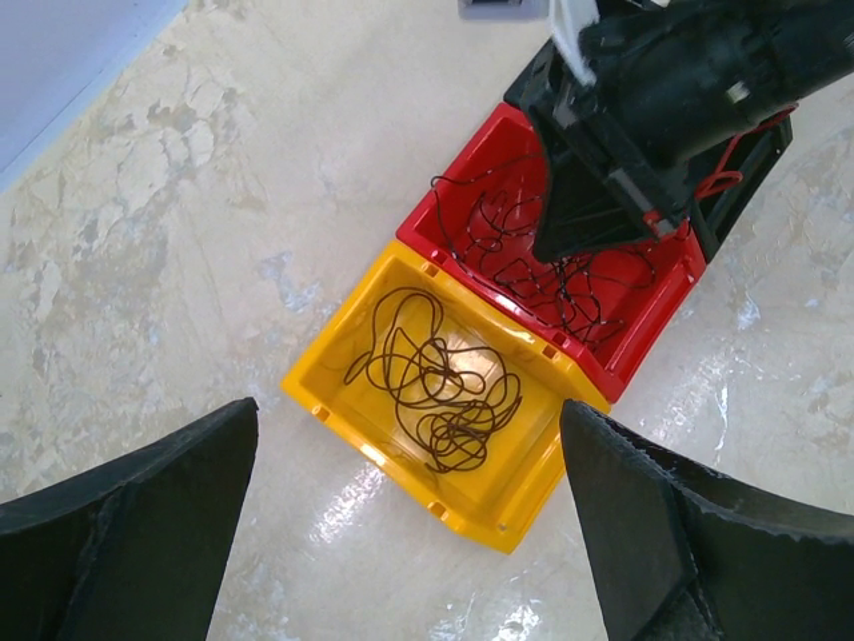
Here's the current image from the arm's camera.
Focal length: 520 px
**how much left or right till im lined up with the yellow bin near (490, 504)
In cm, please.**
right: 4.7

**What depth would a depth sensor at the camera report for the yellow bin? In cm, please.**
36.4

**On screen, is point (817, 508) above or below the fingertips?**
below

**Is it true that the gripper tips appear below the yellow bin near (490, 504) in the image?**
no

